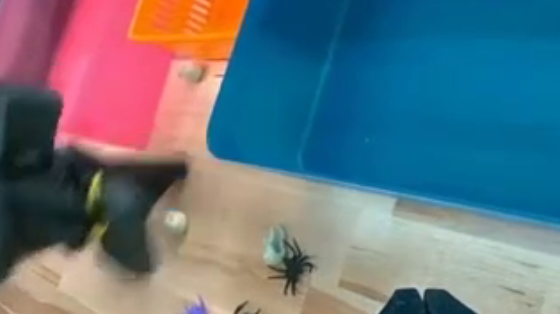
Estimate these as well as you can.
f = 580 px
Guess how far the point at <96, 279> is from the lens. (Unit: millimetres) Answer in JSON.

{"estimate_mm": 507}

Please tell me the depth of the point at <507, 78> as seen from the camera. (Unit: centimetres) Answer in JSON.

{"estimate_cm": 28.5}

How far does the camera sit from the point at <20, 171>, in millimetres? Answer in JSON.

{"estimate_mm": 366}

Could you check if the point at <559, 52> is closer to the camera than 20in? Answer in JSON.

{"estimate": true}

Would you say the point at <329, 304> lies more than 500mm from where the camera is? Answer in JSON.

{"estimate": false}

